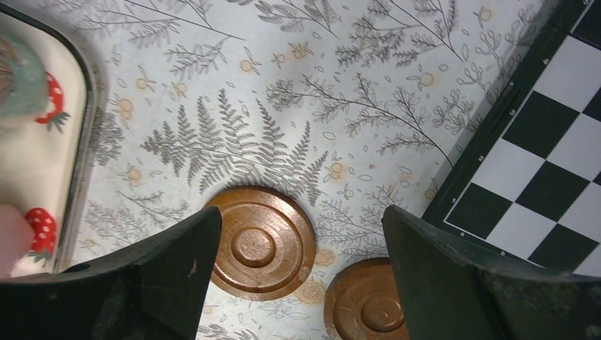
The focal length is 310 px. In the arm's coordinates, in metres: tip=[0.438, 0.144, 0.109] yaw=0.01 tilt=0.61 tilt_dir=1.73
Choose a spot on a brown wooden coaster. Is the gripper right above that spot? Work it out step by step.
Brown wooden coaster: pixel (266, 255)
Spot straight below the gripper: (316, 161)
Error right in the picture ≈ -0.044 m
Error up in the picture ≈ -0.086 m
Picture right, in the arm's axes = (cos(yaw), sin(yaw)) = (cos(0.01), sin(0.01)) = (1.000, 0.010)
Picture up, in the arm's axes = (-sin(yaw), cos(yaw)) = (-0.010, 1.000)
Move = error right * picture right + error up * picture up = -0.044 * (1.000, 0.010) + (-0.086) * (-0.010, 1.000) = (-0.043, -0.086) m
Target = tip + move = (0.438, 0.144) + (-0.043, -0.086) = (0.395, 0.058) m
Distance to move = sqrt((-0.043)^2 + (-0.086)^2) = 0.096 m
Lined up (within 0.02 m)? 0.096 >= 0.02, so no
